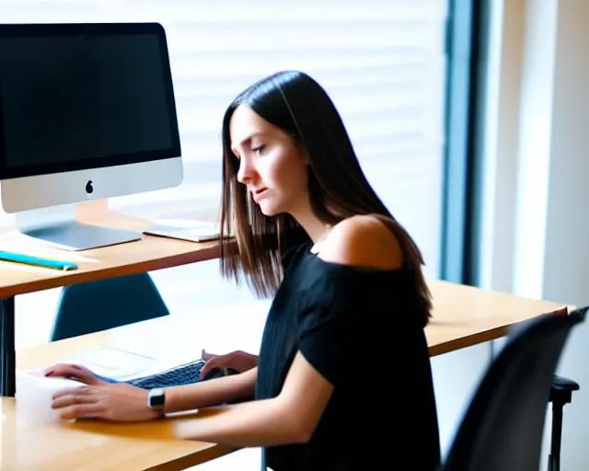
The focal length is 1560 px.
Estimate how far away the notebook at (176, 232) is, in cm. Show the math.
Edge pixels: (148, 226), (218, 235)
Actual size ~ 13.8 cm
Size in the image = sqrt((218 - 148)**2 + (235 - 226)**2) = 71 px
Distance from the camera = focal length * actual size / size in the image = 1560 * 13.8 / 71 = 303.2 cm
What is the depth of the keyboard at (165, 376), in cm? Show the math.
Edge pixels: (129, 383), (204, 361)
Actual size ~ 14.2 cm
Size in the image = sqrt((204 - 129)**2 + (383 - 361)**2) = 78 px
Distance from the camera = focal length * actual size / size in the image = 1560 * 14.2 / 78 = 284.0 cm
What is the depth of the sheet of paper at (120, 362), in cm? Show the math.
Edge pixels: (71, 355), (154, 373)
Actual size ~ 16.2 cm
Size in the image = sqrt((154 - 71)**2 + (373 - 355)**2) = 85 px
Distance from the camera = focal length * actual size / size in the image = 1560 * 16.2 / 85 = 297.3 cm
